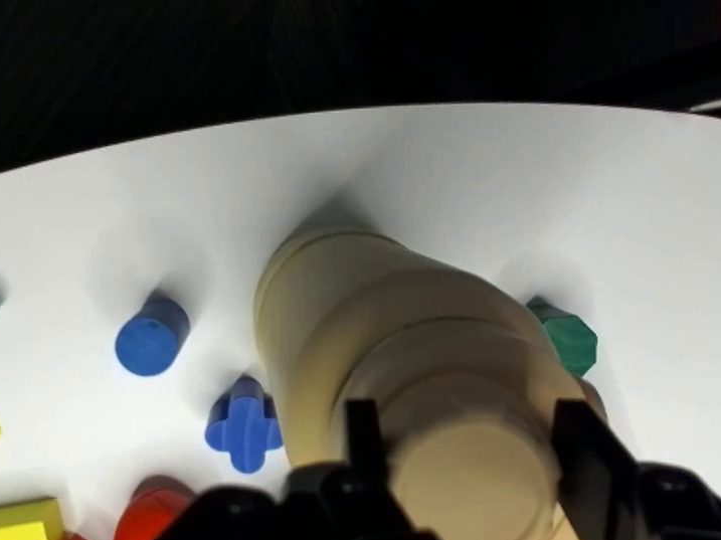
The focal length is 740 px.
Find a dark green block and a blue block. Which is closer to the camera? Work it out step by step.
Dark green block: at (575, 340), depth ≈ 39.4 cm
Blue block: at (155, 330), depth ≈ 35.5 cm
Comparison: 35.5 < 39.4
Closer to the camera: blue block
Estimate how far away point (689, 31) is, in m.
1.161
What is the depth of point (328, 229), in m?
0.395
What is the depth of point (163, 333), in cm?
35.5
